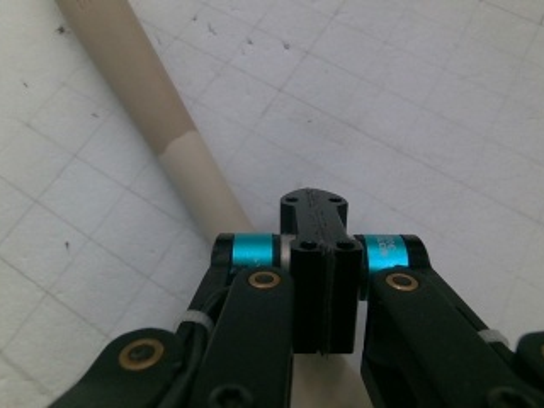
[request] If you measured from the camera, how much farther would the point at [126, 22] be than the point at [39, 305], in millimeters? Return JSON.
[reply] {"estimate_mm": 29}
[request] How far apart, point to point, are the point at [39, 305] and the point at [126, 22], in millimeters? Return JSON.
[reply] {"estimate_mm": 105}
[request] From where this photo was taken, how far away is the point at [487, 255], in millimeters? Return JSON.
[reply] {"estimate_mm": 113}
[request] Depth of the point at [328, 257] from the viewer, in millimeters? Return JSON.
[reply] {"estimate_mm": 73}
[request] Which of the point at [383, 213] and the point at [318, 250] is at the front, depth-wise? Return JSON.
[reply] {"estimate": "point at [318, 250]"}
[request] How far does the point at [487, 255] sit from the point at [383, 213], in millimeters? Return JSON.
[reply] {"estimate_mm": 34}
[request] Estimate how far the point at [328, 257] lies from the point at [277, 155] in the physical scene. [millimeters] Return JSON.
[reply] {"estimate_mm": 60}
[request] Depth to the point at [277, 155], please. [millimeters] Return JSON.
[reply] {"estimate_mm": 126}
